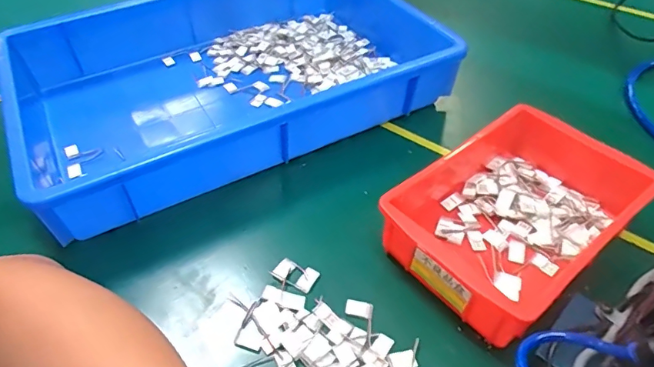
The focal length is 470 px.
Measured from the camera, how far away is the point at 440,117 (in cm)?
53.8

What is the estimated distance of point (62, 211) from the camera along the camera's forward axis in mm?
336

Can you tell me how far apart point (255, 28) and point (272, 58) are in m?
0.063

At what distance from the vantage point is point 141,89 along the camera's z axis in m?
0.528

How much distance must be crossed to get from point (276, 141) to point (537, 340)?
0.848 ft

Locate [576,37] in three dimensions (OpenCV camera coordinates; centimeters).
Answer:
(38.7, -22.8, 74.4)

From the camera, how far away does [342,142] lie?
1.626 ft

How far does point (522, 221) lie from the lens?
415 mm

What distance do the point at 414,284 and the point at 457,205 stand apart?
0.296 feet

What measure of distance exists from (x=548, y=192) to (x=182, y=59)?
436mm

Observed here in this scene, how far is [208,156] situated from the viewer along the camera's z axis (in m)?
0.390

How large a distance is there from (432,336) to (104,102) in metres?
0.420

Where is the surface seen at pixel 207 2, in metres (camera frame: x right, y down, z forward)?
(-0.146, -0.220, 0.558)

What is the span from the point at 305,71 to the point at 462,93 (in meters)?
0.407

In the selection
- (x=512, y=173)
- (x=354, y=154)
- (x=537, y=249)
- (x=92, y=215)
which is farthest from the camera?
(x=354, y=154)

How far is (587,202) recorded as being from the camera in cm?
42.6

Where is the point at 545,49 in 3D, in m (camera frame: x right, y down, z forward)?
(0.355, -0.219, 0.780)

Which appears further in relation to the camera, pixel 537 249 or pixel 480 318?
pixel 537 249

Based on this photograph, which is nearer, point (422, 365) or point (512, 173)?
point (422, 365)

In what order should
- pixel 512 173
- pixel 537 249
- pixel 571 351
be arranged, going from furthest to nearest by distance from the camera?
pixel 512 173 > pixel 537 249 > pixel 571 351

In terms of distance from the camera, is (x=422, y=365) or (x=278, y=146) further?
(x=278, y=146)

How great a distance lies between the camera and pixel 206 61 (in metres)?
0.569

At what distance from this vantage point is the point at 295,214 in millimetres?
431
